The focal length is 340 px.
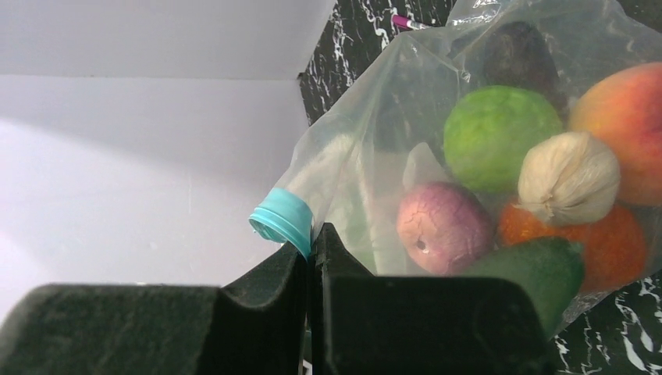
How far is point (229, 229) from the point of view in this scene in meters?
0.798

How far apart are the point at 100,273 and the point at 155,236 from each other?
12.3 cm

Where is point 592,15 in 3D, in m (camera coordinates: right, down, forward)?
(0.219, -0.147, 0.281)

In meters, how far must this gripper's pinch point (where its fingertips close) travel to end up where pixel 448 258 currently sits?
0.124

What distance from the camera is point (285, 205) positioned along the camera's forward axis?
0.136 m

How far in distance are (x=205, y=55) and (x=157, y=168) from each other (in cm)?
29.2

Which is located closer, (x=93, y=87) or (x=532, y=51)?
(x=532, y=51)

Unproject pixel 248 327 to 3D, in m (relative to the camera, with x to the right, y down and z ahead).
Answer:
(-0.011, 0.018, 0.045)

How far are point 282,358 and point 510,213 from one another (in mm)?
225

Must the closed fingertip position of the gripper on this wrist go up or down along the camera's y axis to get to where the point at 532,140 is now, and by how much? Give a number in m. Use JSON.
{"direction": "up", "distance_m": 0.053}

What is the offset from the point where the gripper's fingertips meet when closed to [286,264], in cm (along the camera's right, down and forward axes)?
(-0.5, 0.4, -5.3)

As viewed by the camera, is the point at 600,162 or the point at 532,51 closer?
the point at 600,162

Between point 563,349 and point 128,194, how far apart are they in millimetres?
856

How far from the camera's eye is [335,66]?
74.4 cm

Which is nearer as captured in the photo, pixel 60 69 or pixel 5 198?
pixel 5 198

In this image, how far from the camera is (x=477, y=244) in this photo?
23.4 cm

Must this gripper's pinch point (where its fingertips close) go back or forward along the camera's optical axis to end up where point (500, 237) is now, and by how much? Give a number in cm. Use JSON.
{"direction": "forward", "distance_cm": 9.3}

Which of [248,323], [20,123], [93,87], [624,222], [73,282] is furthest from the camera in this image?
[93,87]

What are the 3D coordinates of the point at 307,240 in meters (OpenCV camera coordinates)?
(-0.009, 0.019, 0.129)

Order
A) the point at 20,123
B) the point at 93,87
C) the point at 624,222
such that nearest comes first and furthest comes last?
the point at 624,222 → the point at 20,123 → the point at 93,87

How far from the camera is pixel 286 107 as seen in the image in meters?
0.949

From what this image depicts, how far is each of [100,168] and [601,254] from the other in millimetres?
869

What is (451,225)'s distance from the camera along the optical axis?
0.768 ft

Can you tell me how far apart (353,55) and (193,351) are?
0.697 meters

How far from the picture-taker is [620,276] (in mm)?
246

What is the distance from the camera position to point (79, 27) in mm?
660

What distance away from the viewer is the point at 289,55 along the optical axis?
2.865ft
